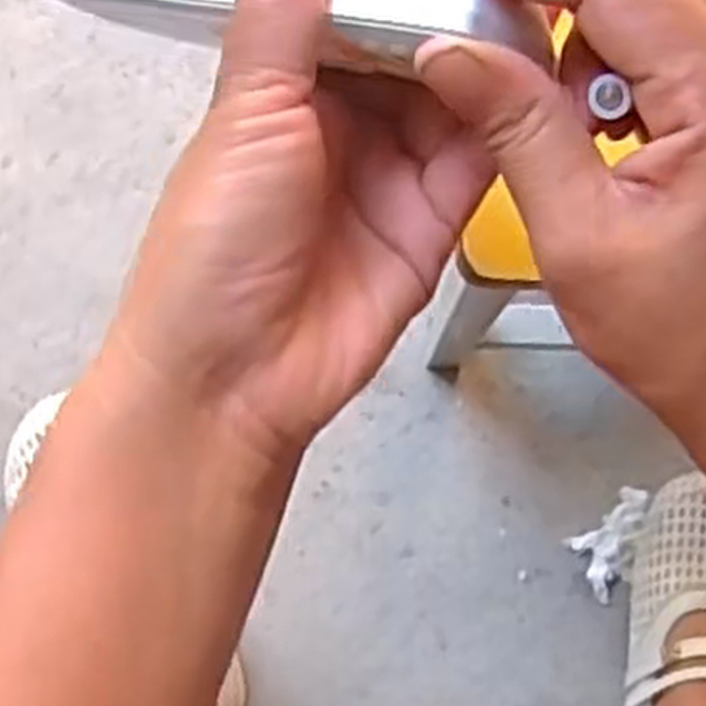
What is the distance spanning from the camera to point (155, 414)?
0.912 feet

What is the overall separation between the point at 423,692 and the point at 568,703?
0.103 m

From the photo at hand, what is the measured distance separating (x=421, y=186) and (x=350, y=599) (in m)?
0.543

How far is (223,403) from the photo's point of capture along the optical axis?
0.921 feet

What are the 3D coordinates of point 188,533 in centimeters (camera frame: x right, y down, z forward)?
(-3.8, 4.3, 28.1)

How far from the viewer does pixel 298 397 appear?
0.286 meters

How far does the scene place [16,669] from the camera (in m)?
0.278

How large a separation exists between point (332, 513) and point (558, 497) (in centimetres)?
16.0

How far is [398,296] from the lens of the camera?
1.011ft

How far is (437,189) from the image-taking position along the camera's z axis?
0.312 m

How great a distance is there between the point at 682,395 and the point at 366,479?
1.868 ft

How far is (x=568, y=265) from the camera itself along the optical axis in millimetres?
269

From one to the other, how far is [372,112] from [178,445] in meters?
0.112

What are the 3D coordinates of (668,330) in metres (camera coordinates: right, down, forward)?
(0.073, -0.005, 0.266)

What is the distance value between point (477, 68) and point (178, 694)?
16.3 centimetres

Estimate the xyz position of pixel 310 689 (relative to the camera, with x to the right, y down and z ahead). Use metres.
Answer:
(-0.029, 0.234, 0.816)

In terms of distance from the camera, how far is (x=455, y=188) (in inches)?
12.27

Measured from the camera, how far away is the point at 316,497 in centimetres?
84.0
